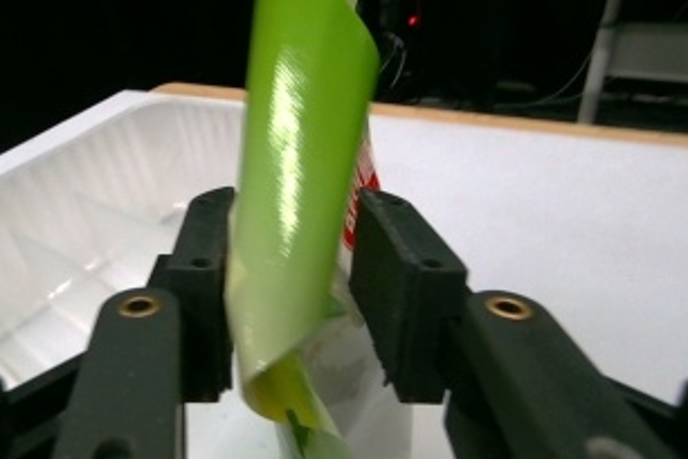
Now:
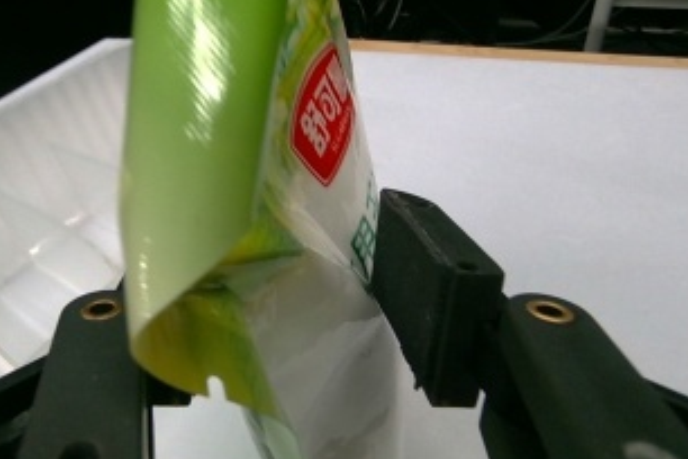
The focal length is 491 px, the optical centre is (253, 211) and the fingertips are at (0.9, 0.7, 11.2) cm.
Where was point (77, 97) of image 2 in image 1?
[103, 151]
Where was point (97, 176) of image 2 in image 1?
[117, 225]
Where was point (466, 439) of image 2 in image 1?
out of view
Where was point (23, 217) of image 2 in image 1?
[45, 261]
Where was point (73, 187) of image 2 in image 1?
[93, 235]
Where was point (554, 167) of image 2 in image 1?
[548, 235]
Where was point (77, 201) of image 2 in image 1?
[96, 248]
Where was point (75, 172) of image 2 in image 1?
[96, 220]
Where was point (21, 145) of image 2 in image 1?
[48, 193]
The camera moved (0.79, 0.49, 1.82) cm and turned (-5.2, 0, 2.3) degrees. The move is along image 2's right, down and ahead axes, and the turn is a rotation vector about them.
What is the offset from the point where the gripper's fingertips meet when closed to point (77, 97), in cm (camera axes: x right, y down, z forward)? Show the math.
In image 1: (103, 151)
Lens distortion: small
With the camera's turn undone = (103, 151) rotated by (5.2, 0, -2.3) degrees = (98, 111)
Disparity in x = 98 - 77 = 21 px
Pixels from centre = 98 - 253 = -155 px
Depth = (focal length * move right - pixels from centre * move ahead) / disparity = (491 * 0.79 - (-155) * 1.82) / 21 = (387.89 - (-282.1)) / 21 = 669.99 / 21 = 31.9 cm
Right of the camera = (x - centre x) * depth / focal length = (77 - 253) * 31.9 / 491 = -11.4 cm
Down from the camera = (y - centre y) * depth / focal length = (97 - 211) * 31.9 / 491 = -7.4 cm
Offset = (right, down, depth) - fingertips = (-11.4, -7.4, 31.9) - (0.9, 0.7, 11.2) = (-12.3, -8.1, 20.7) cm
Between the fingers? no
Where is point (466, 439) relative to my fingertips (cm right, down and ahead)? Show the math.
In image 1: out of view, so can't triangulate
Depth ≈ 18.2 cm
Right of the camera ≈ 8.0 cm
Down from the camera ≈ 8.6 cm
Offset = (right, down, depth) - fingertips = (8.0, 8.6, 18.2) - (0.9, 0.7, 11.2) = (7.1, 7.9, 7.0) cm
Between the fingers? no
